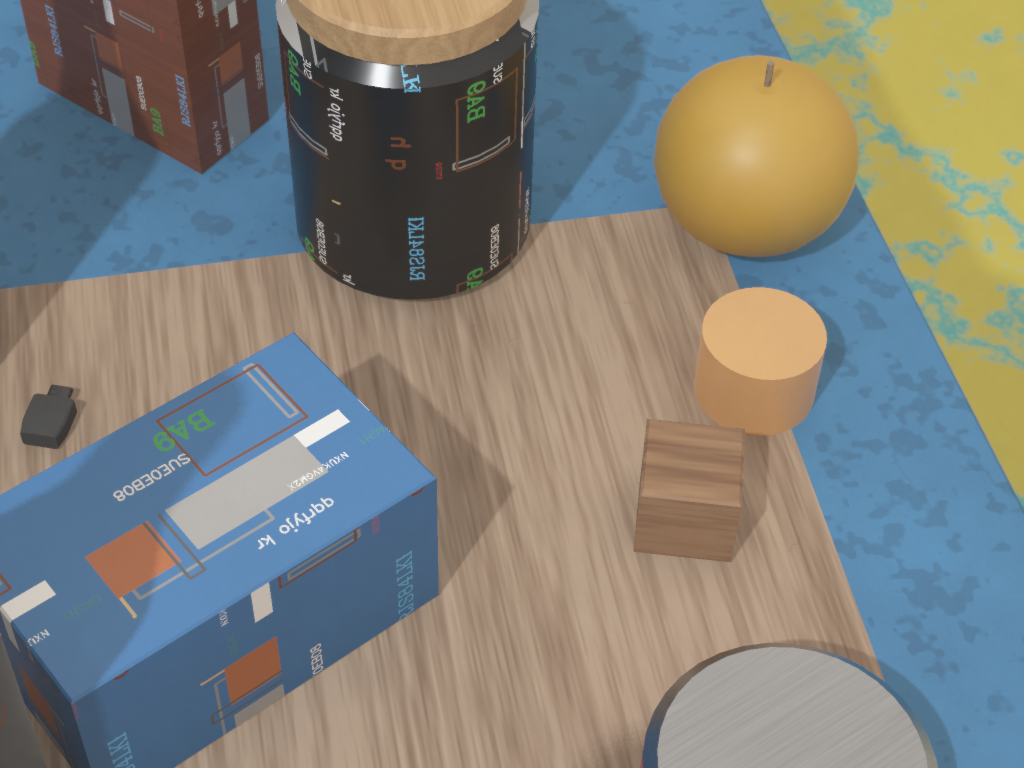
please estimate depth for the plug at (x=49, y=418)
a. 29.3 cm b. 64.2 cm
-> b. 64.2 cm
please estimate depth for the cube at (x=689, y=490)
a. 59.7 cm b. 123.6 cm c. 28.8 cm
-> a. 59.7 cm
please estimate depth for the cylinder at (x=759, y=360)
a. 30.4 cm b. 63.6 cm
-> b. 63.6 cm
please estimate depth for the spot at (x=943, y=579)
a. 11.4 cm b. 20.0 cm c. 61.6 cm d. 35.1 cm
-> c. 61.6 cm
